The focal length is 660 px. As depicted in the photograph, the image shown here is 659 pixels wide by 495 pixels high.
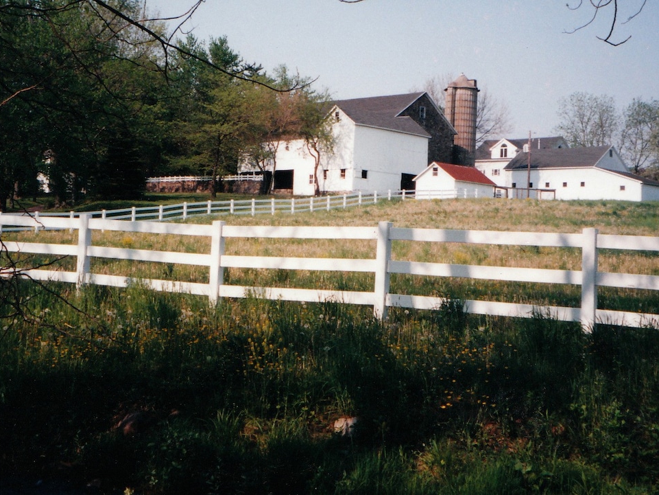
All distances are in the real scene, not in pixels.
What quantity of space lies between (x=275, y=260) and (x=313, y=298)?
760mm

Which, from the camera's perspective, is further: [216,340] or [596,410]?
[216,340]

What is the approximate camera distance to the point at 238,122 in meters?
48.1

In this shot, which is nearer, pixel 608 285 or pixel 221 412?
pixel 221 412

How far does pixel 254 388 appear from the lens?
5.40 metres

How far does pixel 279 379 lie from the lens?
217 inches

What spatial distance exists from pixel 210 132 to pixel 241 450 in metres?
45.6

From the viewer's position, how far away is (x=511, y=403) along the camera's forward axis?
504 cm

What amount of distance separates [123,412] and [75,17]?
20.1 feet

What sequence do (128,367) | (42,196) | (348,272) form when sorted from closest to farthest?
(128,367) → (348,272) → (42,196)

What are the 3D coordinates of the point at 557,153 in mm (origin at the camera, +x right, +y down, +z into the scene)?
(23447, -9680, 67143)

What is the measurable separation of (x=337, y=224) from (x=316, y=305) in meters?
17.6

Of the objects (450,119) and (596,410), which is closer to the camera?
(596,410)

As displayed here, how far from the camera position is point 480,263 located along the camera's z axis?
39.6ft

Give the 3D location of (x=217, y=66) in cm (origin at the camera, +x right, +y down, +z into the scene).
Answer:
(-77, -125, 456)

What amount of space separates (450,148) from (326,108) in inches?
680

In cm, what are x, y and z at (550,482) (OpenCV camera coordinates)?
(141, 150, 416)

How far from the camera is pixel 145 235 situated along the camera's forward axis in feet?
62.3

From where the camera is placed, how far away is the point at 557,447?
452 centimetres

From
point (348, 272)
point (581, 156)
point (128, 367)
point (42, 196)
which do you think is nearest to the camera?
point (128, 367)

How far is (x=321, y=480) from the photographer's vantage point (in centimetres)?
433

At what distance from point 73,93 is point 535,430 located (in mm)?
4096

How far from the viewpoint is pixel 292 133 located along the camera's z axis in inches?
1974
